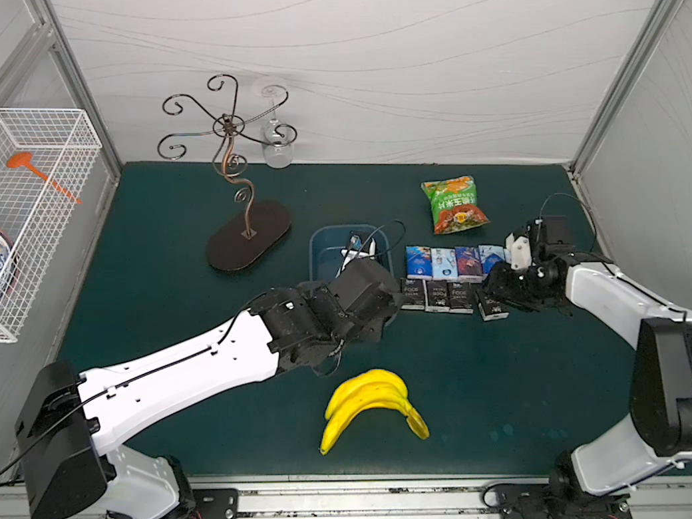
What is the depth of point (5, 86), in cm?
80.9
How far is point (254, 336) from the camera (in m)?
0.501
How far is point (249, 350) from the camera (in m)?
0.488
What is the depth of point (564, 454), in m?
0.688
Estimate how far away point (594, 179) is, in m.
1.240
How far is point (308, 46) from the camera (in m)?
0.978
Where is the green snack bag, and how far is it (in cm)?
(454, 205), 109.9 cm
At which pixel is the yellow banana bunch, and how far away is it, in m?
(383, 389), 0.822 m
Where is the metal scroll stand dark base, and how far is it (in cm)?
(229, 124), 86.2 cm
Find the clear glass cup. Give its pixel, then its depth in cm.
(277, 153), 101.4 cm
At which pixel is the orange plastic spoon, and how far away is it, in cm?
(23, 159), 79.8 cm
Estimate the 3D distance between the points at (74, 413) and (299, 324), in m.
0.220
